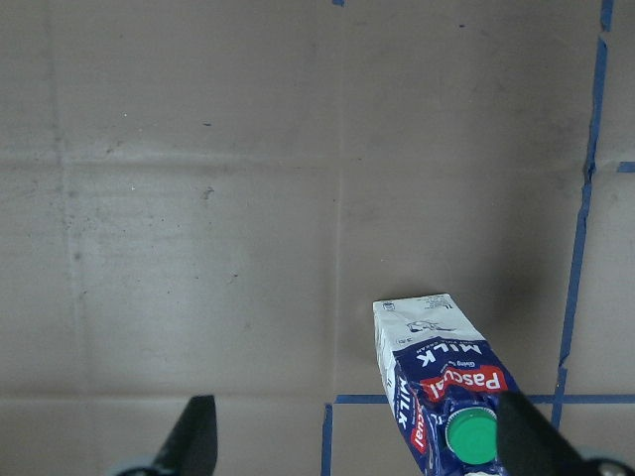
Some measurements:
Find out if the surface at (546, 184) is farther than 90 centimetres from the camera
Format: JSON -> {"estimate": false}
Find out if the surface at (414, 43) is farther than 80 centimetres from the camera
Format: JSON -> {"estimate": false}
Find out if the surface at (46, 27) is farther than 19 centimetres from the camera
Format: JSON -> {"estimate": true}
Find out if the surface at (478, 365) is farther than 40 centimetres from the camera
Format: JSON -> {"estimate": false}
